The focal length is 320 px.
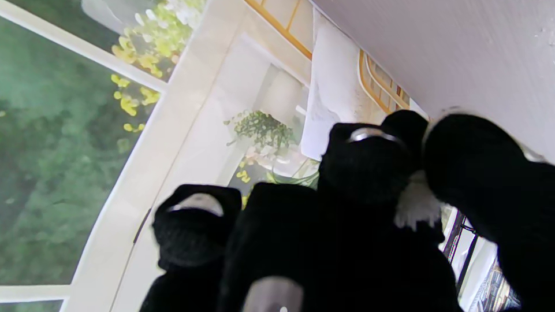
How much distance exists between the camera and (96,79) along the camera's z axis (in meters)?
0.301

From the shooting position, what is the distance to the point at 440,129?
79mm

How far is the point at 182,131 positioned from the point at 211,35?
0.116m

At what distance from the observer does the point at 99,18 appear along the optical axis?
0.293m

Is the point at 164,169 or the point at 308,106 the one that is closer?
the point at 164,169

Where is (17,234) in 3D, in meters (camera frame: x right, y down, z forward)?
(-0.218, 0.065, 0.291)

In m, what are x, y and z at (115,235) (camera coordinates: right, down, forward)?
(-0.165, 0.080, 0.347)

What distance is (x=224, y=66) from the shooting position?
1.261 feet

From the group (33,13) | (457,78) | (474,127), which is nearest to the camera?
(474,127)

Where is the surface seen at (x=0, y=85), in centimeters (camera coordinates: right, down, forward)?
(-21.5, -5.6, 26.0)

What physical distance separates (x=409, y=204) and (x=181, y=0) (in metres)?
0.341

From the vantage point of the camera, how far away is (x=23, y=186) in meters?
0.285

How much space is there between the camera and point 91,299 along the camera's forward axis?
0.345m

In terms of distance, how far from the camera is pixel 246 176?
1.458ft

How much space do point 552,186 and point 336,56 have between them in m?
0.489

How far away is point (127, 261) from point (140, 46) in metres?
0.227

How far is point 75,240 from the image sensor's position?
12.71 inches

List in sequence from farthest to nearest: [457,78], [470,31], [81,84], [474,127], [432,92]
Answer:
[432,92] > [457,78] > [470,31] > [81,84] > [474,127]

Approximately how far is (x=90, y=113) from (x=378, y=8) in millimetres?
341

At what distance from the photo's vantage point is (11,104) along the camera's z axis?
26.6 cm

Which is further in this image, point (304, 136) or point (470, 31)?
point (304, 136)

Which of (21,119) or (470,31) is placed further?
(470,31)

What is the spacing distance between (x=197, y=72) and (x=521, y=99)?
461 mm
